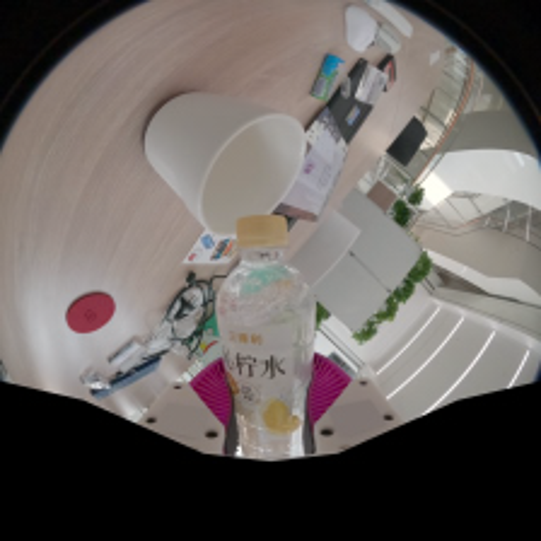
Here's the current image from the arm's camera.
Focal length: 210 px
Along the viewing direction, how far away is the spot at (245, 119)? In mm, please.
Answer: Close to 83mm.
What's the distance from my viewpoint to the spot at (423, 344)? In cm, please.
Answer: 593.3cm or so.
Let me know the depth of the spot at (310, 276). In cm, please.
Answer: About 99.1cm.
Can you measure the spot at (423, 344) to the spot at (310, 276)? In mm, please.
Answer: It's about 7923mm.
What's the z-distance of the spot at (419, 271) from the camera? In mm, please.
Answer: 2500mm from the camera.
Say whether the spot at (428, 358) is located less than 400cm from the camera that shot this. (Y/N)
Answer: N
